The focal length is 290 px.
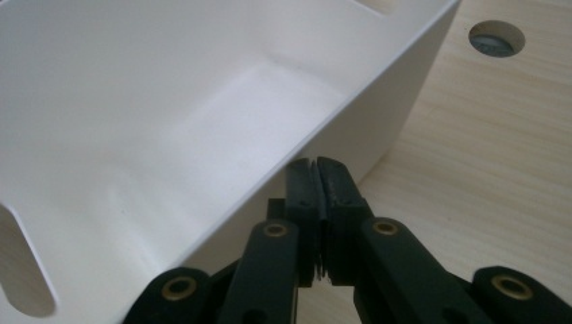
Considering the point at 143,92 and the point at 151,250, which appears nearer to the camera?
the point at 151,250

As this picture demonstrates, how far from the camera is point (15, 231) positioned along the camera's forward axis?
255 millimetres

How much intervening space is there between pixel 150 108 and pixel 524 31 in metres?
0.360

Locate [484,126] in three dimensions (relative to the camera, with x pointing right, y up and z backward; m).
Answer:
(0.169, 0.030, -0.246)

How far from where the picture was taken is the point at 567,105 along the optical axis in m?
0.244

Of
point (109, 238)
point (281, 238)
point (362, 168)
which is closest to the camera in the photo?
point (281, 238)

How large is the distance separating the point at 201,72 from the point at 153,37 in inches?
2.02

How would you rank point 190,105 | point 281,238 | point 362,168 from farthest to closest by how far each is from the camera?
point 190,105 > point 362,168 > point 281,238

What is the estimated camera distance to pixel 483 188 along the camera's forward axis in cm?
22.6

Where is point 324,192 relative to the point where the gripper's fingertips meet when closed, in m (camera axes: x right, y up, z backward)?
(0.003, -0.003, 0.025)

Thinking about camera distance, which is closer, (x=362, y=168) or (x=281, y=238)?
(x=281, y=238)

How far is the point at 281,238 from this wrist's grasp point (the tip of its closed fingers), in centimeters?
4.7

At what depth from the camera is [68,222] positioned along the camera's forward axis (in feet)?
0.806

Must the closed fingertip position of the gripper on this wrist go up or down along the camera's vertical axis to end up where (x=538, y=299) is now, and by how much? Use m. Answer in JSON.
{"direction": "down", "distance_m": 0.019}

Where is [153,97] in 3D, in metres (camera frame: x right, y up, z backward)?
(-0.121, 0.058, -0.266)

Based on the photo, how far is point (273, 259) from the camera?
6.1cm

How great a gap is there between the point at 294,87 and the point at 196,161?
0.118 m

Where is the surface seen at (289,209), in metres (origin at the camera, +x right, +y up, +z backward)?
(0.001, -0.013, -0.077)

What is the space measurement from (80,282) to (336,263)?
0.239 meters

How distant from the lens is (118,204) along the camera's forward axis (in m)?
0.253

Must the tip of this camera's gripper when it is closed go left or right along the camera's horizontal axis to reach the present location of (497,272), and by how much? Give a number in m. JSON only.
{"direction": "right", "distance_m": 0.035}

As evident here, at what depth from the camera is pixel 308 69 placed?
0.289 m

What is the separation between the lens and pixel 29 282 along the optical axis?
0.235m

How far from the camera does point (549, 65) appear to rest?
0.855 feet

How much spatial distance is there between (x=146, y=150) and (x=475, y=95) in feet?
0.992

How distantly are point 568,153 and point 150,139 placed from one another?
0.351 m

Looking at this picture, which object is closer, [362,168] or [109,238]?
[362,168]
